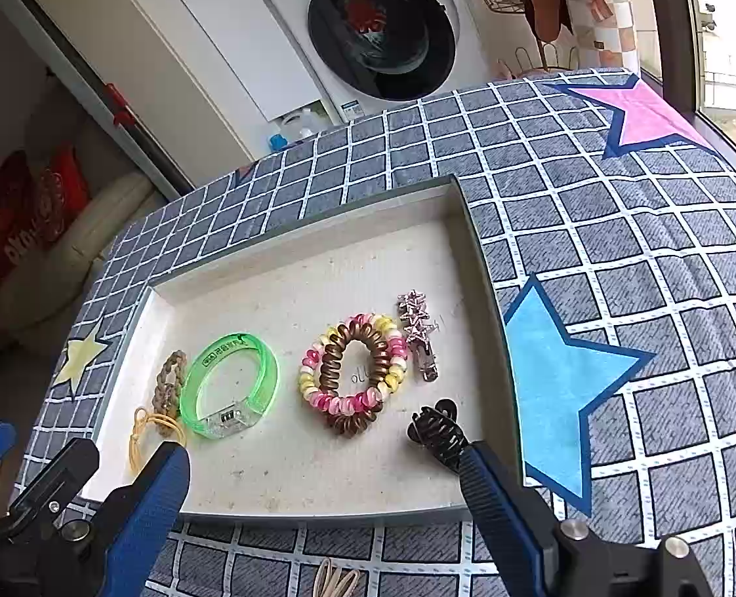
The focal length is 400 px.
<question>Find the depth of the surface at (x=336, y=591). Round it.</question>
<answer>15 cm</answer>
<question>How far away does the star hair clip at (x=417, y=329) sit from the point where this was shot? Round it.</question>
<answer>22 cm</answer>
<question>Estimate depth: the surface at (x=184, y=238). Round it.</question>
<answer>46 cm</answer>
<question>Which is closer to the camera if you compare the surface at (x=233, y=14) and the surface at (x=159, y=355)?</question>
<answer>The surface at (x=159, y=355)</answer>
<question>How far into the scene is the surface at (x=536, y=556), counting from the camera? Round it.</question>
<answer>6 cm</answer>
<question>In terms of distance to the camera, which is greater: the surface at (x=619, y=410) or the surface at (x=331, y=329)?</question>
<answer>The surface at (x=331, y=329)</answer>
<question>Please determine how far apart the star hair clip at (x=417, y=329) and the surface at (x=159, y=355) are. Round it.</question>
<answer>24 cm</answer>
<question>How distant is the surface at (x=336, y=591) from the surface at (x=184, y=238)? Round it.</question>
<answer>43 cm</answer>
